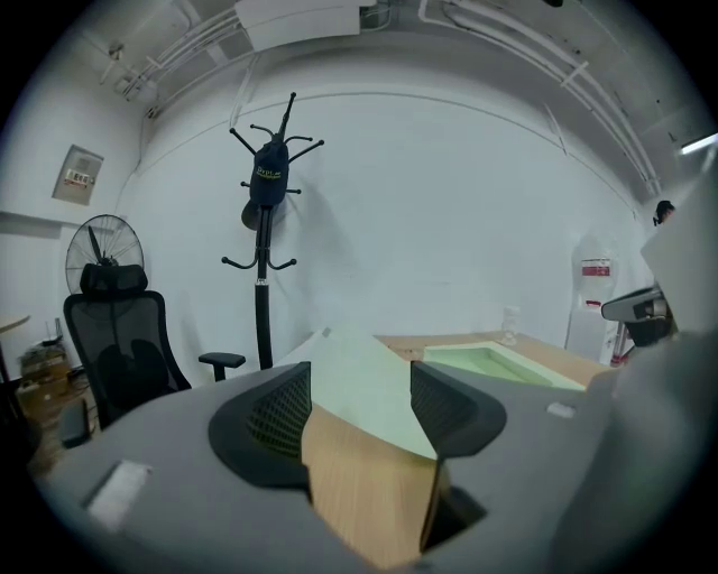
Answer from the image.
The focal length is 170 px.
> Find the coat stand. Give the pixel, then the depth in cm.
[267, 192], 47.7cm
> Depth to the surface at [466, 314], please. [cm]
about 69.8cm
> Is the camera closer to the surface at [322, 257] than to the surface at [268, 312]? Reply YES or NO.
NO
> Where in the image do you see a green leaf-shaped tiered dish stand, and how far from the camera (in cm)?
no green leaf-shaped tiered dish stand in view
